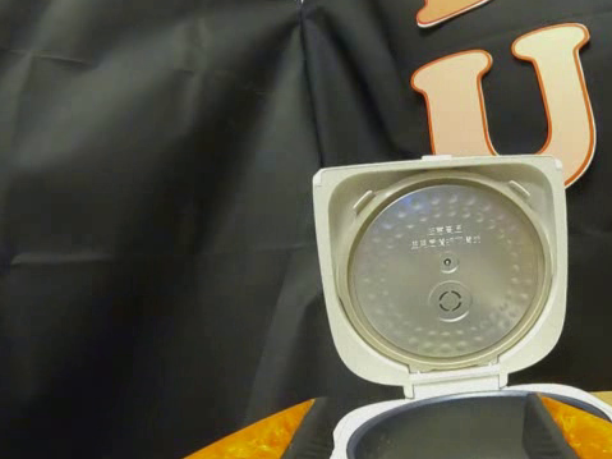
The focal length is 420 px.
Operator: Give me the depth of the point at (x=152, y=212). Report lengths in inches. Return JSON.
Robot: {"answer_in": 26}
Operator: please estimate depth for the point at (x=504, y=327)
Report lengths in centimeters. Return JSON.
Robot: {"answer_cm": 35}
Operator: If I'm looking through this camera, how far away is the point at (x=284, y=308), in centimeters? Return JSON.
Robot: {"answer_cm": 78}
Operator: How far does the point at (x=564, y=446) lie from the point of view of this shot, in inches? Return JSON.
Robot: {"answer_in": 3}
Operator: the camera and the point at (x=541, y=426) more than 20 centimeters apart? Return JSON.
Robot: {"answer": false}
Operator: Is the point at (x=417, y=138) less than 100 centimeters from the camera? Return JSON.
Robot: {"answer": true}
